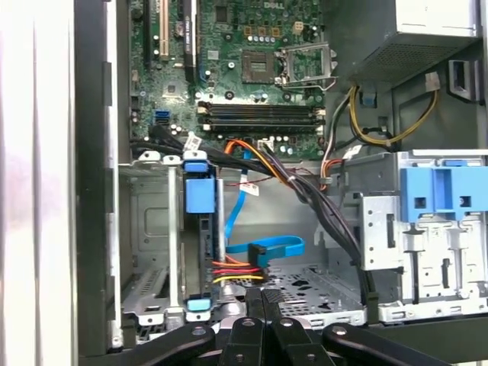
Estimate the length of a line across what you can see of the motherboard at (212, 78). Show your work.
True span ≈ 24.8 cm
Edge pixels: (131, 78), (333, 80)
Apparent span = √((333 − 131)² + (80 − 78)²) = 202 px
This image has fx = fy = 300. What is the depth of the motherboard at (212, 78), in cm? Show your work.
Depth = focal length × true span / apparent span = 300 × 24.8 / 202 = 36.8 cm
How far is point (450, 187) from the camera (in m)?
0.25
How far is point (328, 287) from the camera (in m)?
0.32
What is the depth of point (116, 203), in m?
0.22
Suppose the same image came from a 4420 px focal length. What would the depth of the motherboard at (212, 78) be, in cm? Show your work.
Depth = focal length × true span / apparent span = 4420 × 24.8 / 202 = 542.7 cm
